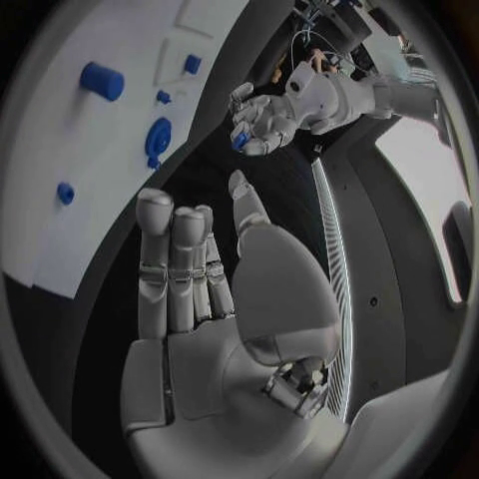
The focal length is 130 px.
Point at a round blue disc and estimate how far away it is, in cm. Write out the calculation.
Position in the image: (156, 137)
Endpoints: (148, 158), (167, 120)
Apparent size = √((167 - 148)² + (158 - 120)²) = 42 px
Physical size ≈ 5.9 cm
Depth = focal length × physical size / apparent size = 130 × 5.9 / 42 = 18.3 cm
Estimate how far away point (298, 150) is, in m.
2.160
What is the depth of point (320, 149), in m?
2.006
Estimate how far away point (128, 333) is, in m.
0.329
